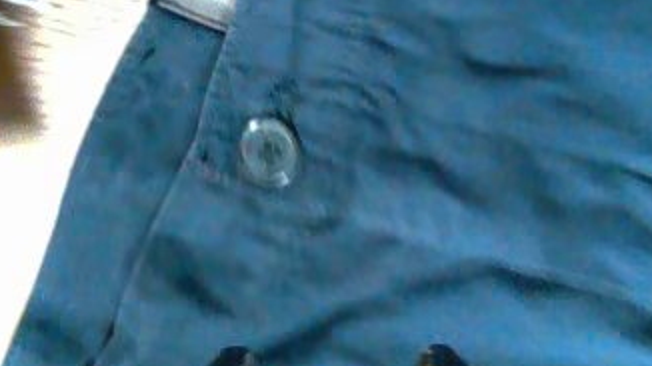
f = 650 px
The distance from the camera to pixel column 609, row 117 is 18.1 cm.
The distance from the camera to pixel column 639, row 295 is 19.9 cm.
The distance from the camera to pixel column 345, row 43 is 17.3 cm.
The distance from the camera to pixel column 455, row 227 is 19.4 cm.
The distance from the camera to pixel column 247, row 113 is 18.1 cm.
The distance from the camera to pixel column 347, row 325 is 20.9 cm.
